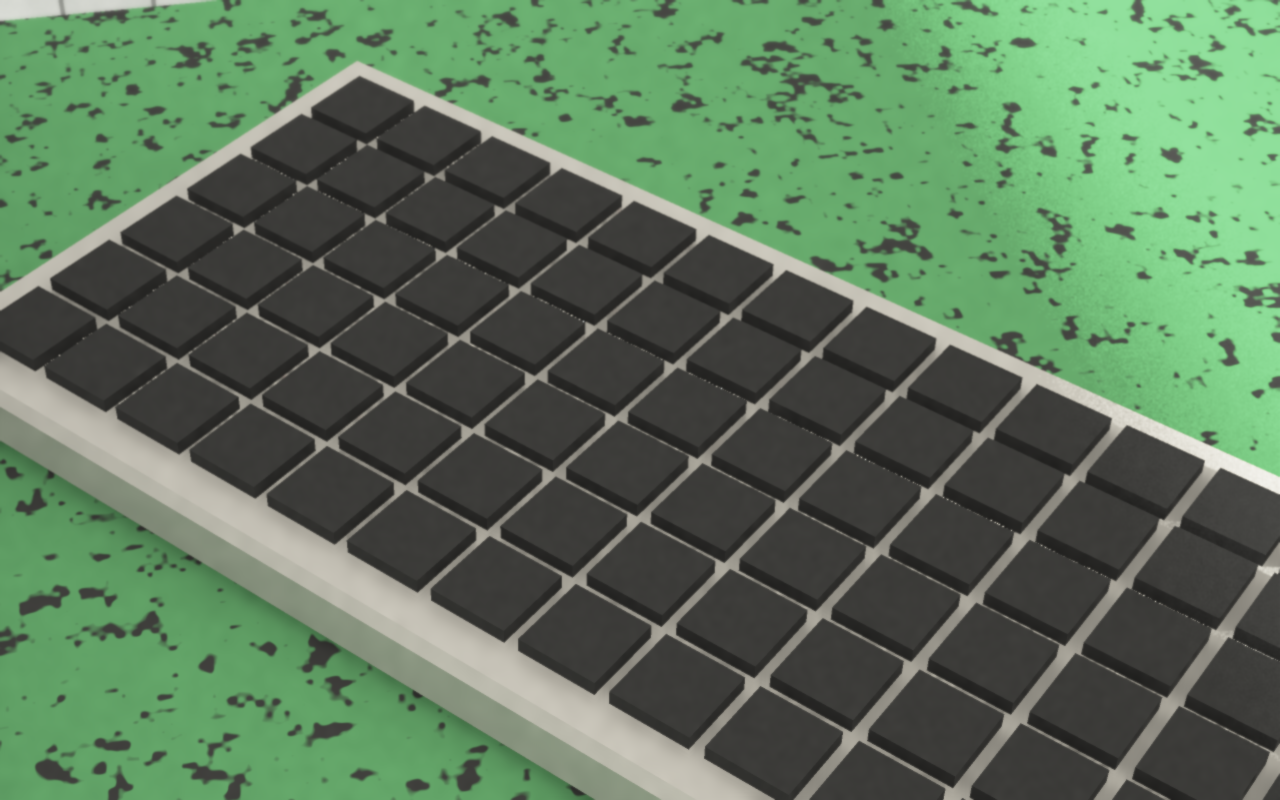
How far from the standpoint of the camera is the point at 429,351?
0.424 metres

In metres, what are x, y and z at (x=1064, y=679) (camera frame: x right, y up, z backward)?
(0.070, -0.046, -0.364)

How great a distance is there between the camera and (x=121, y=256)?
0.442m

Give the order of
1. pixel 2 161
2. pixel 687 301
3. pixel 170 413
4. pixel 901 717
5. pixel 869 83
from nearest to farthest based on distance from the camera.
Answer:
pixel 901 717
pixel 170 413
pixel 687 301
pixel 2 161
pixel 869 83

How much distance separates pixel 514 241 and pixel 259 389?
0.064 metres

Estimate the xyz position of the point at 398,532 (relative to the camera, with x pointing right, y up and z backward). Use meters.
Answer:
(-0.042, -0.023, -0.386)

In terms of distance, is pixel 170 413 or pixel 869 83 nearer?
pixel 170 413

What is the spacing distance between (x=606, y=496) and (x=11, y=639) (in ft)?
0.353

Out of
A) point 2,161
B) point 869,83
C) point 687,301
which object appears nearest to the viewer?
point 687,301

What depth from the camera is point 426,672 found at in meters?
0.373

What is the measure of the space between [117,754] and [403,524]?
0.203 ft

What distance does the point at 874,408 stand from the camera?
0.417 m

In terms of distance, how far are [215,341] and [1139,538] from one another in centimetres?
17.7

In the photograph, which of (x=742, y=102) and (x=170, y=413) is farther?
(x=742, y=102)

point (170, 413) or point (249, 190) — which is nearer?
point (170, 413)

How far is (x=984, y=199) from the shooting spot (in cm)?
49.2

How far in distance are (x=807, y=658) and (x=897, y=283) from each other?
0.126m

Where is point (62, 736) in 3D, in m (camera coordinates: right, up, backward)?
(-0.097, -0.057, -0.371)

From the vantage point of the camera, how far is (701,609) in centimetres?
37.4

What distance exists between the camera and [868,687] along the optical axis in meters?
0.362

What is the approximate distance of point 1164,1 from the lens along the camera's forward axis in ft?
1.829

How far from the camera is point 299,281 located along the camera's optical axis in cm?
43.7

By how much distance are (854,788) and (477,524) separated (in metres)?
0.087
